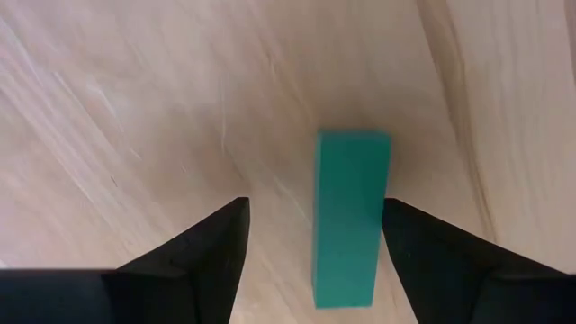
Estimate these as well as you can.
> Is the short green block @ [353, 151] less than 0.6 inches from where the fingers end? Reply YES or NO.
NO
